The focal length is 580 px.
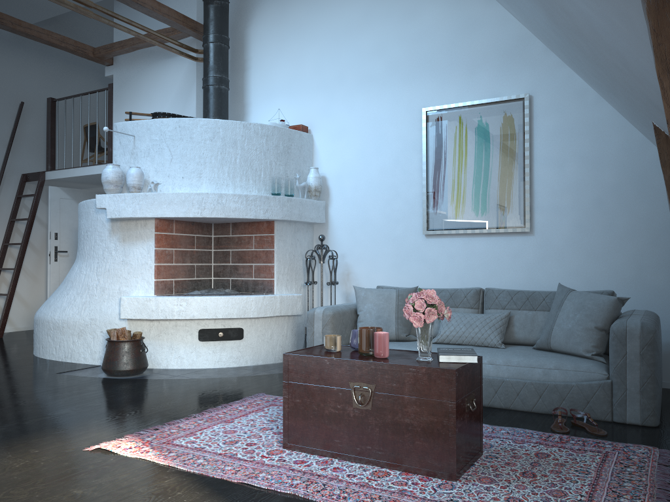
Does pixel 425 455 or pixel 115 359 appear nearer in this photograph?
pixel 425 455

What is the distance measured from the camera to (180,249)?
220 inches

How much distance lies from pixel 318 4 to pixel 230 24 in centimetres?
119

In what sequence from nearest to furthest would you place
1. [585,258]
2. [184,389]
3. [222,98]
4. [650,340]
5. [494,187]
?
[650,340], [184,389], [585,258], [494,187], [222,98]

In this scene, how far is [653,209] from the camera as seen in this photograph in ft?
14.8

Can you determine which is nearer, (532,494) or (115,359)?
(532,494)

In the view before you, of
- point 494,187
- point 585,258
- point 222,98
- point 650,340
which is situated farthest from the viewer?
point 222,98

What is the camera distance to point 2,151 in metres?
8.04

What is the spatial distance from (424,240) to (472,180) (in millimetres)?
702

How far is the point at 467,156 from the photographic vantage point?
522cm

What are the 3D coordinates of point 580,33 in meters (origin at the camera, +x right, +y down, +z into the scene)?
(1.41, -1.25, 3.32)

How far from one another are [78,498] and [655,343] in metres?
3.12

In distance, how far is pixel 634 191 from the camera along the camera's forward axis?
15.0 ft

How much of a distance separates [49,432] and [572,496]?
8.96ft

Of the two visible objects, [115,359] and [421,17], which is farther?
[421,17]

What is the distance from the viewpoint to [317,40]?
608 centimetres

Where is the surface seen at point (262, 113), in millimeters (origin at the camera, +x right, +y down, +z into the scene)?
(-799, -1522, 6411)

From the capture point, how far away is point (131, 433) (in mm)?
3248

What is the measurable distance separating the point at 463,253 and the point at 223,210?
2.21 metres

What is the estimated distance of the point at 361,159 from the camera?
19.0 ft

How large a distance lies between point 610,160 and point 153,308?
4.07m

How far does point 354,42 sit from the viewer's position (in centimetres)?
586

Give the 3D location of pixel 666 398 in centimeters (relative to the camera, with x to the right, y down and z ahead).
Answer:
(234, 104, 410)
